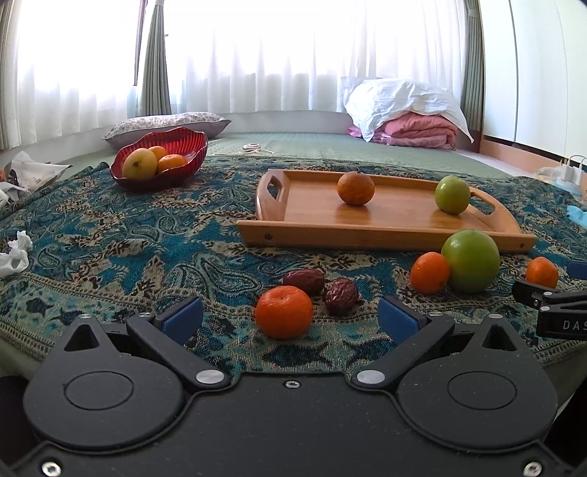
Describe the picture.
A black gripper faces a surface covered in dark patterned cloth, with fruit lying on it, a wooden tray and a red bowl, and a bed and bright curtained windows behind.
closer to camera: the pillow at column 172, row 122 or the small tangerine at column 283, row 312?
small tangerine
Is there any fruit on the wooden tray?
Yes, there are fruits on the tray.
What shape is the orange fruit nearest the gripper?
It is round, like a slightly flattened ball.
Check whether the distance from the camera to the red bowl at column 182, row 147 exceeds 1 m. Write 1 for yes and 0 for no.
0
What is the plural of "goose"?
The plural of "goose" is "geese".
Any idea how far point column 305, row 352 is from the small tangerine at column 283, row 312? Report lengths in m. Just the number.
0.03
